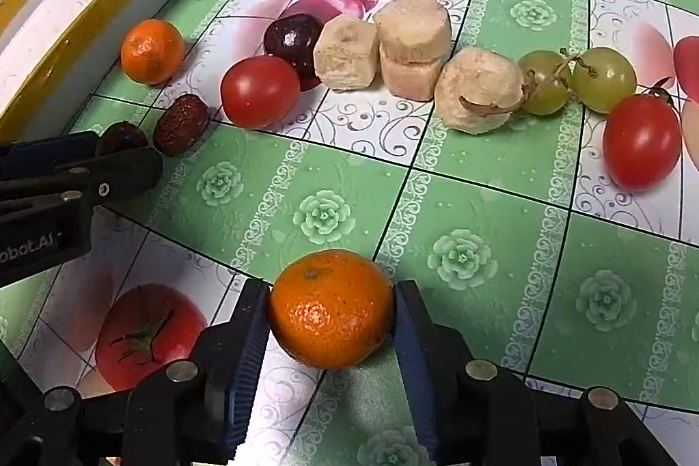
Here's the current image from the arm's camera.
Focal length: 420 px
The estimated depth of the counter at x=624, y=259 from the camera is 5 inches.
distance from the counter to the small orange at x=330, y=307 is roughly 4 inches
